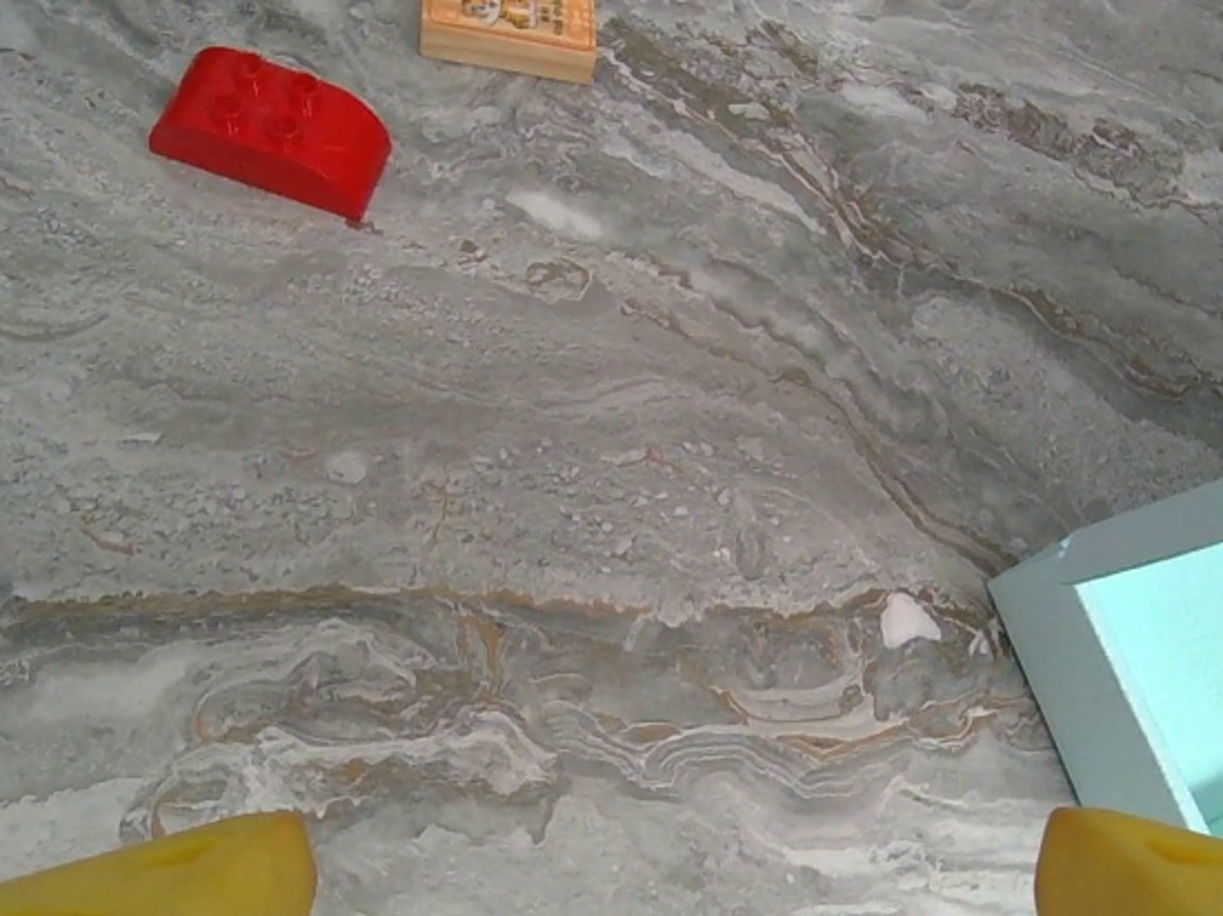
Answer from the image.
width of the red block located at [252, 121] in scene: 0.04m
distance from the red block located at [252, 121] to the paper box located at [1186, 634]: 0.35m
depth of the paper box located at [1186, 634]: 0.31m
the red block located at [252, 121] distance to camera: 0.25m
